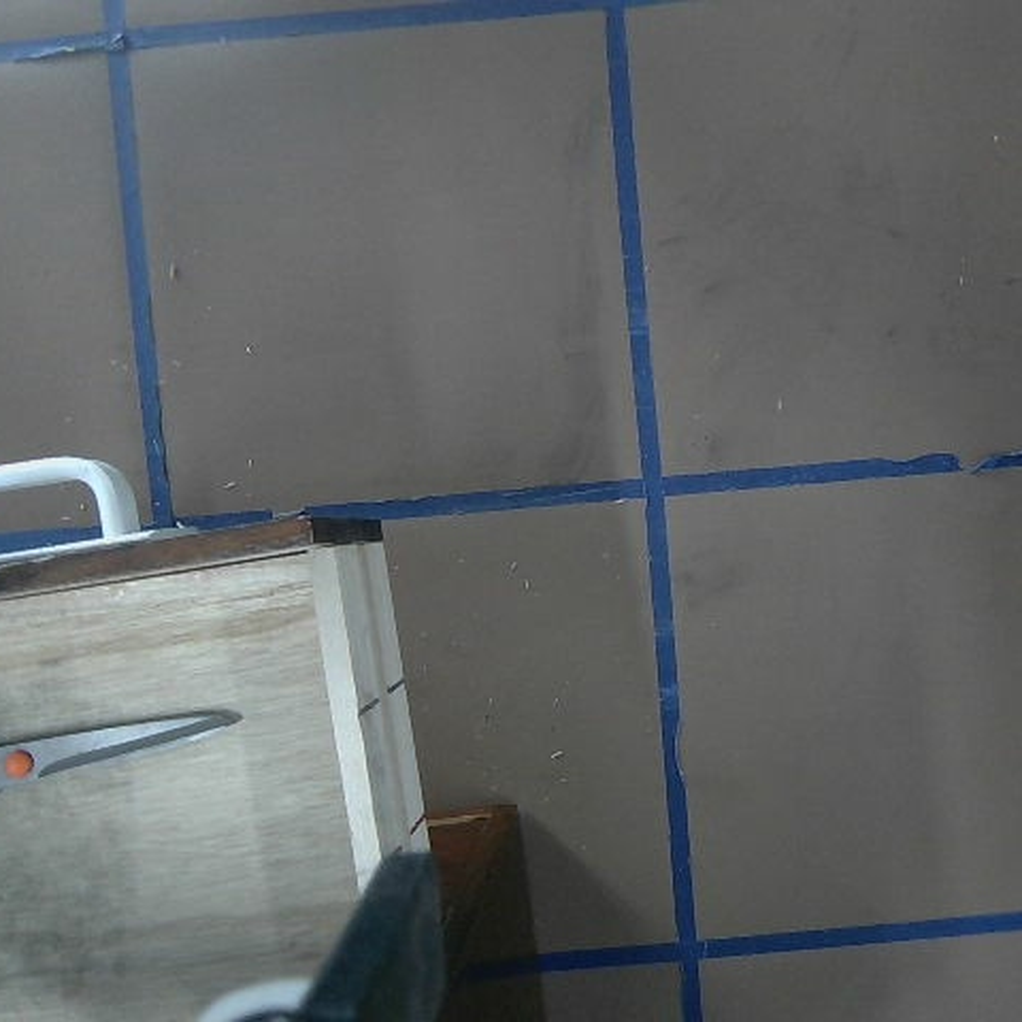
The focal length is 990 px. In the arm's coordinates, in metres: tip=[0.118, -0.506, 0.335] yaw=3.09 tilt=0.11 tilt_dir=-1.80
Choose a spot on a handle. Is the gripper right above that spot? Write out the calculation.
Handle: at (111, 490)
Going straight down, the gripper lands at: (676, 633)
Offset right in the image ≈ -0.253 m
Offset up in the image ≈ 0.078 m
Image right, in the arm's axes = (cos(yaw), sin(yaw)) = (cos(3.09), sin(3.09)) = (-0.999, 0.052)
Image up, in the arm's axes = (-sin(yaw), cos(yaw)) = (-0.052, -0.999)
Move = offset right · image right + offset up · image up = -0.253 · (-0.999, 0.052) + 0.078 · (-0.052, -0.999) = (0.249, -0.091) m
Target = tip + move = (0.118, -0.506) + (0.249, -0.091) = (0.367, -0.597) m
Length of the move = √(0.249² + (-0.091)²) = 0.265 m
Lined up (within 0.02 m)? 0.265 ≥ 0.02, so no
